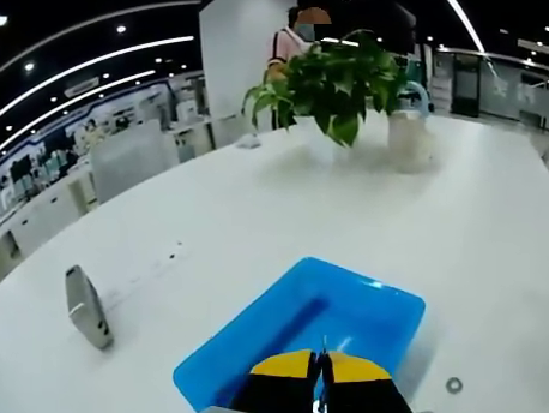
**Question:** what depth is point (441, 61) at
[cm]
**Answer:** approximately 404.8 centimeters

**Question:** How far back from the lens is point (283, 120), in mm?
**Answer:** approximately 621 millimeters

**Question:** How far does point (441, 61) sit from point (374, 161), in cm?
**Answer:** approximately 571.6 centimeters

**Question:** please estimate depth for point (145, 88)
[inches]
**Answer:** approximately 163.7 inches

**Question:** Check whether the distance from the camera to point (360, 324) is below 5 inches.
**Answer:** no

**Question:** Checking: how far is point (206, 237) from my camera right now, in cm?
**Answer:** approximately 41.8 centimeters

